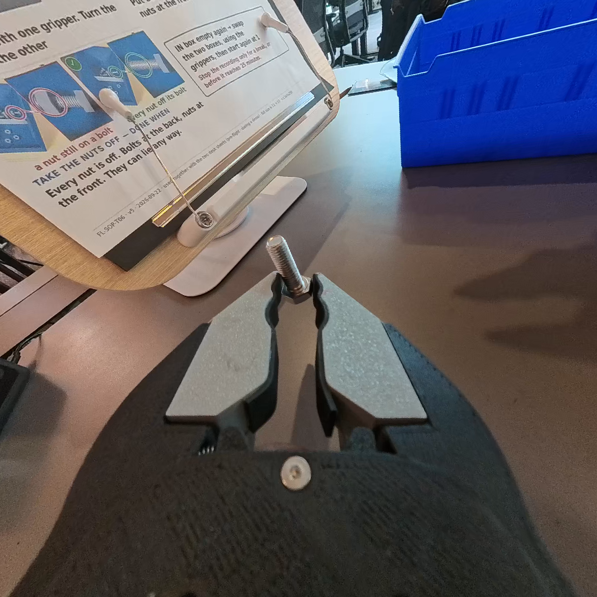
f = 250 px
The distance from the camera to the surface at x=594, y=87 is 0.201 m.
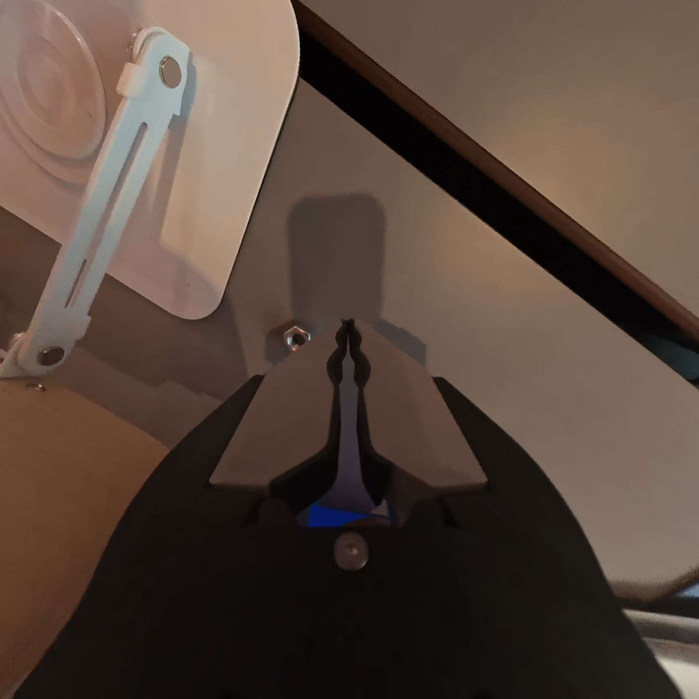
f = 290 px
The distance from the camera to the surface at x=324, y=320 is 0.170 m.
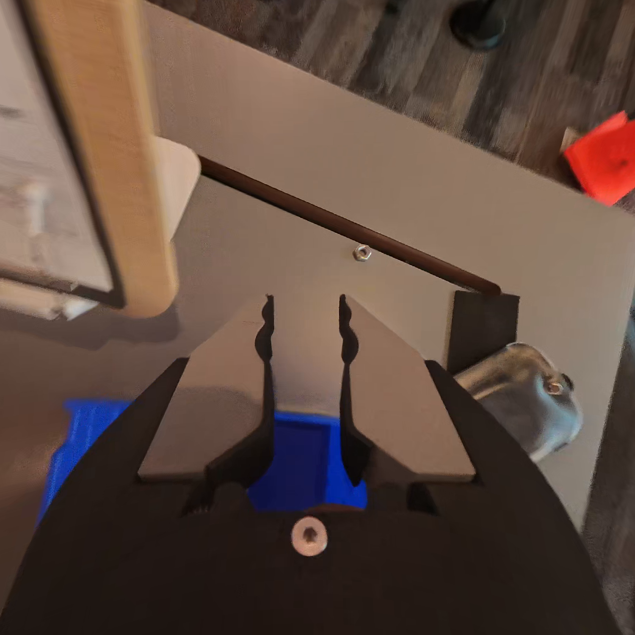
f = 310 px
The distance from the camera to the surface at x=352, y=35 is 1.341 m.
